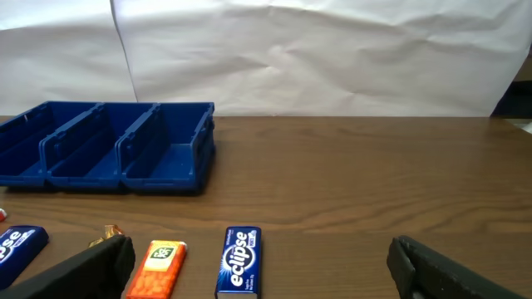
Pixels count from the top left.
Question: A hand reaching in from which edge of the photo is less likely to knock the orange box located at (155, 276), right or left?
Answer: right

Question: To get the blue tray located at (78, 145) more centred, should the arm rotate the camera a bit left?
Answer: yes

